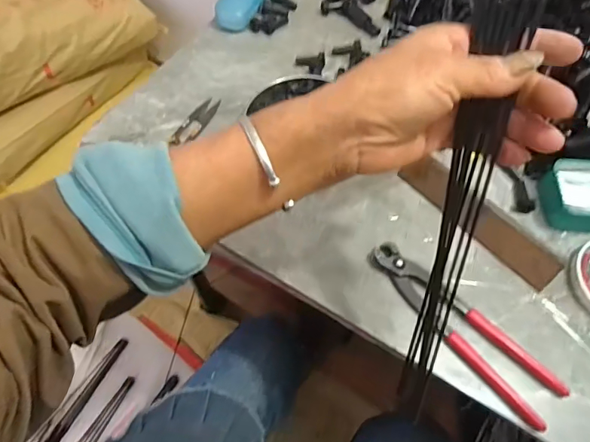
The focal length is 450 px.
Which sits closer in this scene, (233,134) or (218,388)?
(233,134)

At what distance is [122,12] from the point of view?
1162 millimetres

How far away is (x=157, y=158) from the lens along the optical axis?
246 millimetres

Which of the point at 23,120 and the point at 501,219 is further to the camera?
the point at 23,120

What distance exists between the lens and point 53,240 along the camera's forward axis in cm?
23.3

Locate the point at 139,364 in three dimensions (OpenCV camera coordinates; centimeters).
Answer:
(-39.7, 36.1, 116.9)

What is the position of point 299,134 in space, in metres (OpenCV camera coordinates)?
(0.002, -0.045, 0.231)

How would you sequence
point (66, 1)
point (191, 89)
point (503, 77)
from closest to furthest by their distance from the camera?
1. point (503, 77)
2. point (191, 89)
3. point (66, 1)

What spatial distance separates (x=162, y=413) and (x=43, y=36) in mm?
934

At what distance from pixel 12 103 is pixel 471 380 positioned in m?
1.16

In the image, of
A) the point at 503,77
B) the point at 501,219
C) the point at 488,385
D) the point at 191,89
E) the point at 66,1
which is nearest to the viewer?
the point at 503,77

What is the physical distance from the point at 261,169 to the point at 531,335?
33.6cm

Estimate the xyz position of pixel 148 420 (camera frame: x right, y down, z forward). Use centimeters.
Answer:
(-18.3, 24.7, 57.7)

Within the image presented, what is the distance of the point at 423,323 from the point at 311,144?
0.634 ft

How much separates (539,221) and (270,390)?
395 mm

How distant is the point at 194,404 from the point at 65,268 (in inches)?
15.34

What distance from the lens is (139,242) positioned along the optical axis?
241 millimetres

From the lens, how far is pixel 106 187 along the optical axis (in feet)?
0.78

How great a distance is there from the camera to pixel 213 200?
0.804 ft

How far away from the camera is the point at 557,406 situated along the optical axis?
15.70 inches

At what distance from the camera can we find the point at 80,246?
0.24m

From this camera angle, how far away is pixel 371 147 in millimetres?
237

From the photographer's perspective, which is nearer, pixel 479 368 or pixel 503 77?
pixel 503 77
